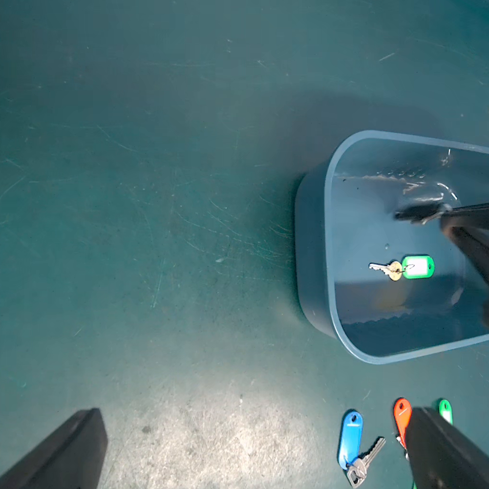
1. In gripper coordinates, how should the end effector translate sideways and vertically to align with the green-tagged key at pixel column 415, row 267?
Right 166 millimeters, down 101 millimeters.
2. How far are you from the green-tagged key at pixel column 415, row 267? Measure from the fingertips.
292 millimeters.
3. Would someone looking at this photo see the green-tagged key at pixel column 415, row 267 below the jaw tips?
No.
